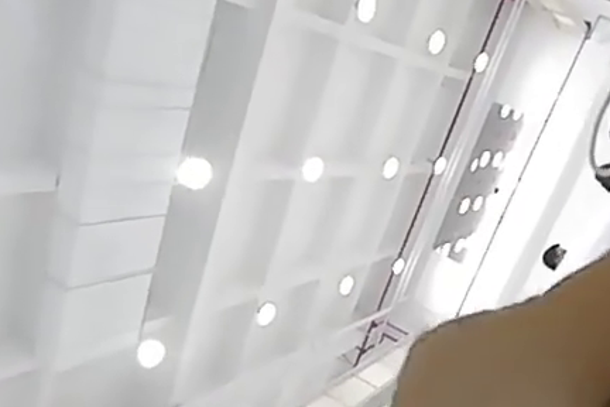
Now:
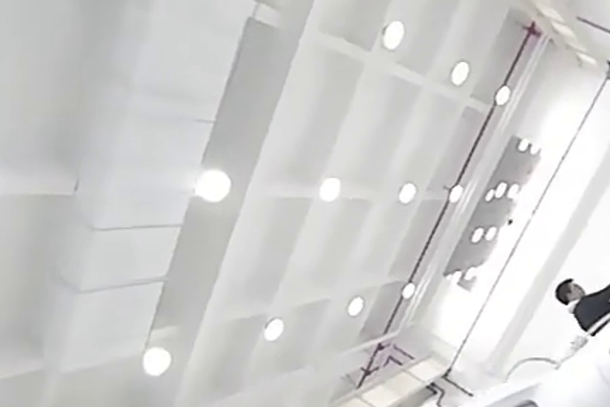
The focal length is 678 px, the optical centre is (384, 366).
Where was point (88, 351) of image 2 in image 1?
[81, 347]
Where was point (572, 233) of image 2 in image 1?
[559, 198]
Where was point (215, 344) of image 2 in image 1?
[208, 332]
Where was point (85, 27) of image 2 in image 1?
[53, 20]
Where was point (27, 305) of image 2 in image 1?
[17, 305]
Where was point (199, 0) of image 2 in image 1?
out of view
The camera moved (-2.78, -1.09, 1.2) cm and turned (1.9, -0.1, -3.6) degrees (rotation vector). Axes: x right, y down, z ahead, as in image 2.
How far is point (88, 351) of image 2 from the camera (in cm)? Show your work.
Match in image 1: (81, 347)
Lens distortion: small
Without the rotation = (81, 347) rotated by (-1.9, 0.1, 3.6) degrees = (84, 351)
Disparity in x = 84 - 88 = -4 px, too small to triangulate
Estimated depth ≈ 454.4 cm
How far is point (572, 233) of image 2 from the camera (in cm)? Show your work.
Match in image 1: (559, 198)
Lens distortion: small
Without the rotation = (559, 198) rotated by (-1.9, 0.1, 3.6) degrees = (568, 233)
Disparity in x = 568 - 572 = -4 px, too small to triangulate
Estimated depth ≈ 616.3 cm
